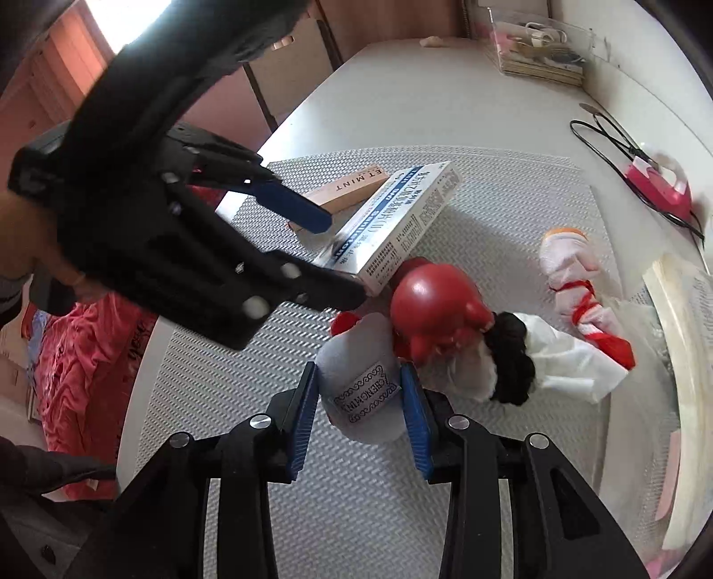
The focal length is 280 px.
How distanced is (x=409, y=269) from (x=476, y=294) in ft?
0.157

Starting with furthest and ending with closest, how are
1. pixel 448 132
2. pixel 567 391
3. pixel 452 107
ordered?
pixel 452 107 > pixel 448 132 > pixel 567 391

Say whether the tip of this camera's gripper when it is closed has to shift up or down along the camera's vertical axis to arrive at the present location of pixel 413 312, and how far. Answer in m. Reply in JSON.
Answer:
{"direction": "up", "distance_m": 0.033}

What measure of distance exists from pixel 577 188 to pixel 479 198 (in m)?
0.105

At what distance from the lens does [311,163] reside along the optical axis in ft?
0.888

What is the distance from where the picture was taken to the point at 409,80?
357 mm

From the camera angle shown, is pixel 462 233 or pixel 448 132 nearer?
pixel 462 233

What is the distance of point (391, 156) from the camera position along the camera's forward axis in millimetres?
240

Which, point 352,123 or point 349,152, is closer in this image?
point 349,152

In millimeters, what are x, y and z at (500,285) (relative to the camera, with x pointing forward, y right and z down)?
(152, 89, -10)

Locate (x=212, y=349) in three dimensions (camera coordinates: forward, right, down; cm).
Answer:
(18.7, -10.9, 3.6)

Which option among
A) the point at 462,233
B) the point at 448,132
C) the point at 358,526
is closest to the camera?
the point at 358,526

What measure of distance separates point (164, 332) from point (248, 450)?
218 millimetres

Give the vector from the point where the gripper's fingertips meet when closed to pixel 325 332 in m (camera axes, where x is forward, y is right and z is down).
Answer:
(0.039, -0.020, -0.018)

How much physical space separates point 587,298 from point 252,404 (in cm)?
20.8

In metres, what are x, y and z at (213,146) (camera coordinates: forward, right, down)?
(0.123, -0.081, -0.089)

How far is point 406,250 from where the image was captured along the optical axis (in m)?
0.149

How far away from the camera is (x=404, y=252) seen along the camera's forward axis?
0.148 metres

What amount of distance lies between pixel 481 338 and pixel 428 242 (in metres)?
0.095

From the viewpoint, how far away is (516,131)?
0.226m

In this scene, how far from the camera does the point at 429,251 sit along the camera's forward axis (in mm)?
177

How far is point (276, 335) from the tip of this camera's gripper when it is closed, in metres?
0.074

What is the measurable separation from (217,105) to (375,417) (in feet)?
5.841

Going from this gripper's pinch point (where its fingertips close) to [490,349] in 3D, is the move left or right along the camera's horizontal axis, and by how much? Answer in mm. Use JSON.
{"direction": "right", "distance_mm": 54}

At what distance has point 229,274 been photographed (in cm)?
7.6

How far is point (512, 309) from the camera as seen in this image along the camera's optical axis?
0.143 meters

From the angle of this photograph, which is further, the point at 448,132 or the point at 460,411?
the point at 448,132
